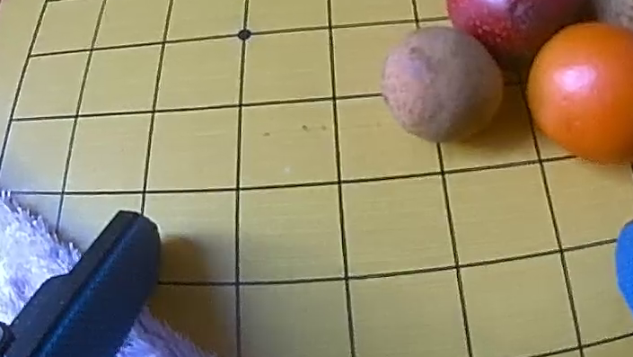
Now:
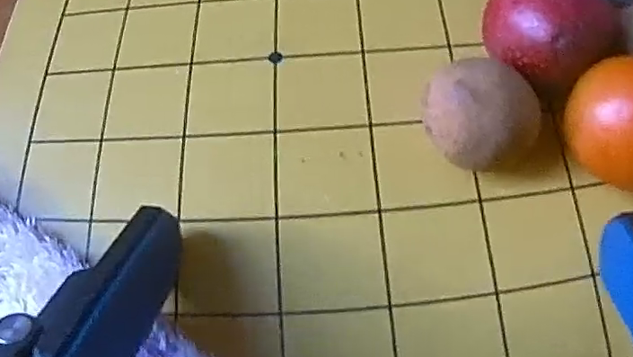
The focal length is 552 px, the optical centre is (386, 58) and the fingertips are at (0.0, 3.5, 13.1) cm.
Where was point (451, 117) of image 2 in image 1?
[406, 87]
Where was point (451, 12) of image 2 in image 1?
out of view
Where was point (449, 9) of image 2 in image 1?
out of view
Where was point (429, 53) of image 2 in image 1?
[396, 27]
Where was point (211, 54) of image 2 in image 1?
[183, 32]
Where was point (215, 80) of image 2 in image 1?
[185, 57]
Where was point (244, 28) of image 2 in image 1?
[216, 7]
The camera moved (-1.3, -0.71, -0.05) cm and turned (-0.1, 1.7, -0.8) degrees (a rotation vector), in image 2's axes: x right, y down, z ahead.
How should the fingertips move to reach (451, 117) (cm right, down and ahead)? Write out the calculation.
In image 1: (406, 87)
Lens distortion: small
Without the rotation = (406, 87) rotated by (0.1, -1.7, 0.8) degrees = (389, 86)
Shift in x = 389 − 451 = -62 px
Pixels from centre = 389 − 386 = 3 px
Depth = (focal length × move right − pixels from centre × move ahead) / shift = (552 × (-1.3) − 3 × (-0.05)) / (-62) = (-717.6 − (-0.15)) / (-62) = -717.45 / (-62) = 11.6 cm
Right of the camera = (x − centre x) × depth / focal length = (451 − 386) × 11.6 / 552 = 1.4 cm
Down from the camera = (y − centre y) × depth / focal length = (117 − 58) × 11.6 / 552 = 1.2 cm
From the fingertips = (right, down, depth) − fingertips = (1.4, 1.2, 11.6) − (0.0, 3.5, 13.1) = (1.4, -2.3, -1.5) cm
Would the fingertips close on that exact spot? no
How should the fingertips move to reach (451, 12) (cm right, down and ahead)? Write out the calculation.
In image 1: out of view, so can't triangulate
Depth ≈ 15.7 cm
Right of the camera = (x − centre x) × depth / focal length = (451 − 386) × 15.7 / 552 = 1.8 cm
Down from the camera = (y − centre y) × depth / focal length = (12 − 58) × 15.7 / 552 = -1.3 cm
From the fingertips = (right, down, depth) − fingertips = (1.8, -1.3, 15.7) − (0.0, 3.5, 13.1) = (1.8, -4.8, 2.6) cm
Would the fingertips close on that exact spot? no
